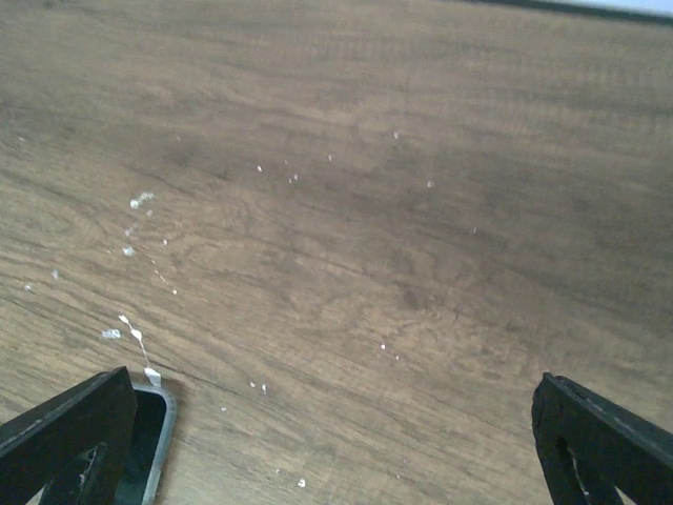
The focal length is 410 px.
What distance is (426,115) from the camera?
0.348 metres

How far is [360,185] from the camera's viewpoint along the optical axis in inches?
13.01

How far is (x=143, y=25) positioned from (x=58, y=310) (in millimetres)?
307

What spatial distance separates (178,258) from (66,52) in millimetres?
286

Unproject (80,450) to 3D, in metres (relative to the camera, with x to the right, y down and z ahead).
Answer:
(-0.047, 0.036, 0.075)

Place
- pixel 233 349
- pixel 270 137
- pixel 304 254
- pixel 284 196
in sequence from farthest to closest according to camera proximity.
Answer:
pixel 270 137 > pixel 284 196 > pixel 304 254 > pixel 233 349

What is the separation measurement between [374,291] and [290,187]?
4.39 inches

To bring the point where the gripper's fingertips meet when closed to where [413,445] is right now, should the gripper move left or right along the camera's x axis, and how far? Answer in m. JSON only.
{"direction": "right", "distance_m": 0.049}

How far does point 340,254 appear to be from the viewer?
31.1 cm

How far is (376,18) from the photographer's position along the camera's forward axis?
1.301 feet

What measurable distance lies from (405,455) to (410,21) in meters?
0.374

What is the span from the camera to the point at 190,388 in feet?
0.940

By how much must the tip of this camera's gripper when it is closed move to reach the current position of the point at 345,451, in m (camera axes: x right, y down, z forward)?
(0.005, 0.093, 0.166)

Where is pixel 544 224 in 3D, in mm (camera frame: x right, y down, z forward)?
(155, -21, 301)

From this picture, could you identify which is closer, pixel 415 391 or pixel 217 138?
pixel 415 391

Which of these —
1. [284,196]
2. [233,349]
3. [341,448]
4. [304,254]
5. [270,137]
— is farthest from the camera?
[270,137]

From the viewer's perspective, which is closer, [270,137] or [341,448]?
[341,448]

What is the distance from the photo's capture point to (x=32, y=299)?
1.070ft

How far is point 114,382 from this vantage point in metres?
0.086

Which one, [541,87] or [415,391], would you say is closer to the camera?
[415,391]

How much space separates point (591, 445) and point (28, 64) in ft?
1.838

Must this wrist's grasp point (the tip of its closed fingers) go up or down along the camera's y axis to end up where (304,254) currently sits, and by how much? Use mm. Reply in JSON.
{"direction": "up", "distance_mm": 33}

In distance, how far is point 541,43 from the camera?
36.3 cm

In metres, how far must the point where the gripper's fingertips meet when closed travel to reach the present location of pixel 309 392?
0.192

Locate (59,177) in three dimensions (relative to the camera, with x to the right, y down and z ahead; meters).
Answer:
(-0.249, -0.068, 0.368)

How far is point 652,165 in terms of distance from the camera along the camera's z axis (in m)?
0.308

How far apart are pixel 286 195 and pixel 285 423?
0.565 feet
